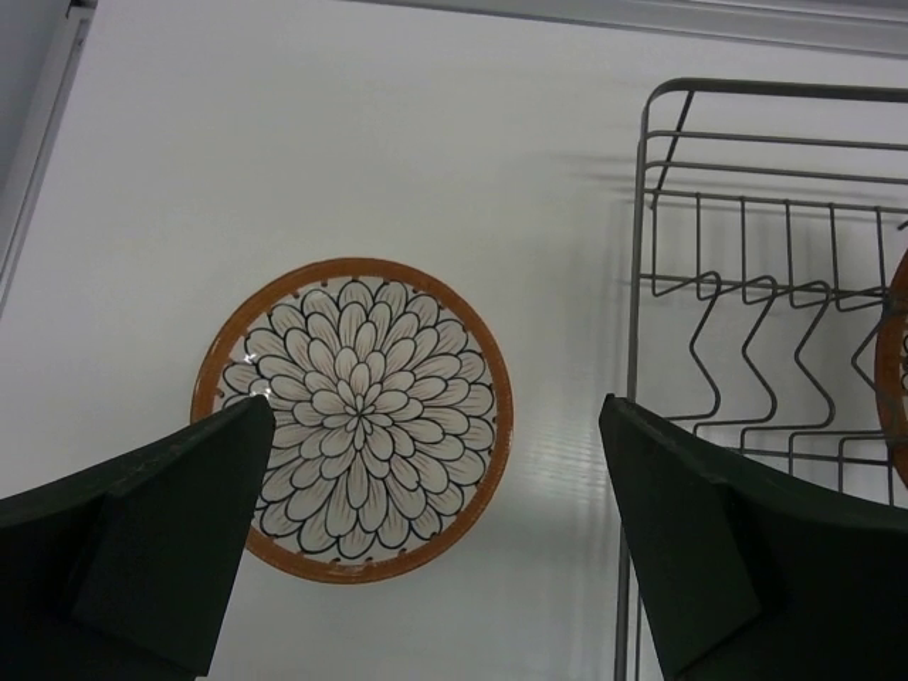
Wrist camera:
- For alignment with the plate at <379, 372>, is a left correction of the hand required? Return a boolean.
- true
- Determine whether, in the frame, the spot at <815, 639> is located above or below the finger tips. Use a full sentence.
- The spot at <815, 639> appears below the finger tips in the frame.
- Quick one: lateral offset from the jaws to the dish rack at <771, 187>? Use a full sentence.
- The horizontal offset in the image from the tool tip to the dish rack is 236 millimeters right.
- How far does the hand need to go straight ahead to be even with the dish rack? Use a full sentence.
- For the fingertips to be even with the dish rack, the arm must advance 261 millimeters.
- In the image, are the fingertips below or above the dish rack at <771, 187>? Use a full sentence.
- In the image, the fingertips are below the dish rack at <771, 187>.
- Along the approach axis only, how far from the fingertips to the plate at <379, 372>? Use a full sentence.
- For the fingertips to be even with the plate at <379, 372>, the arm must advance 147 millimeters.
